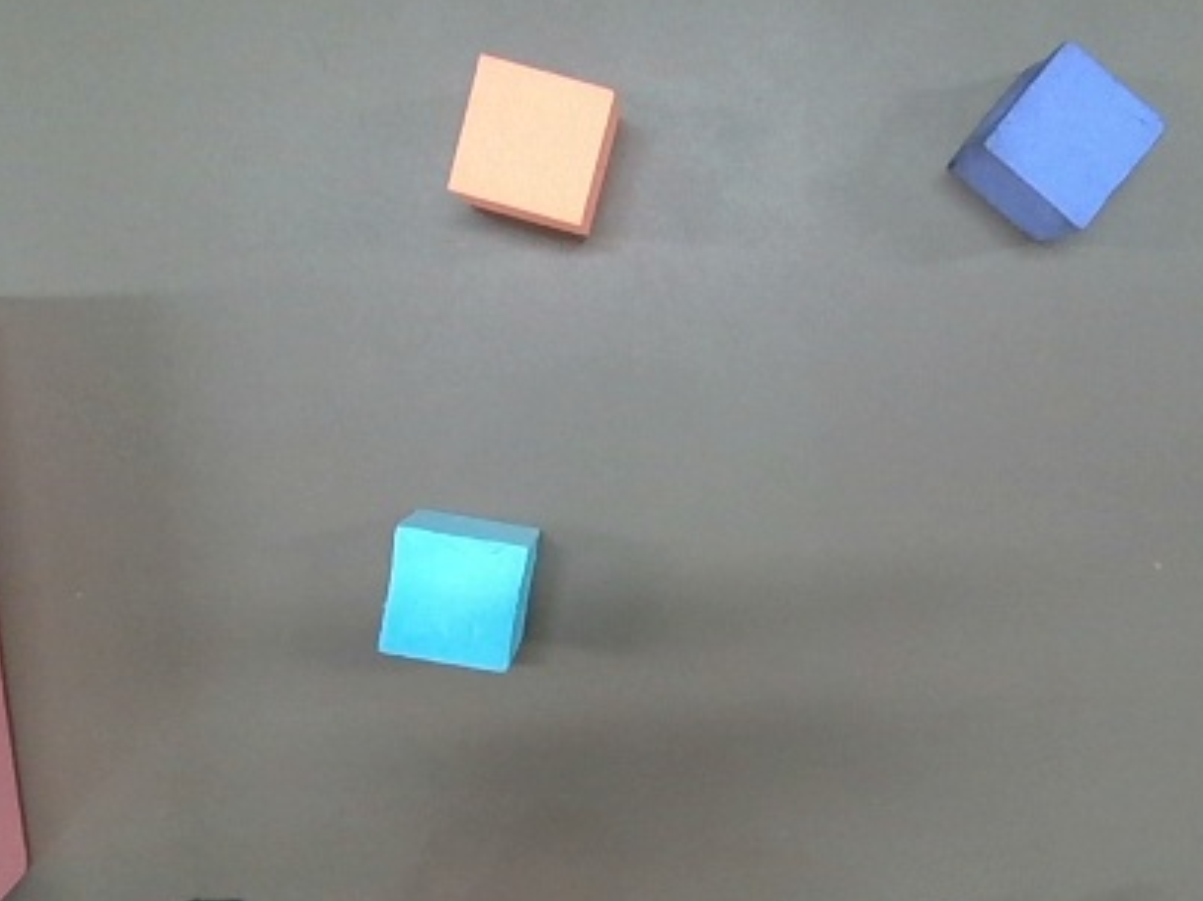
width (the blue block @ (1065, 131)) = 3.0 inches
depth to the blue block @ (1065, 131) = 19.6 inches
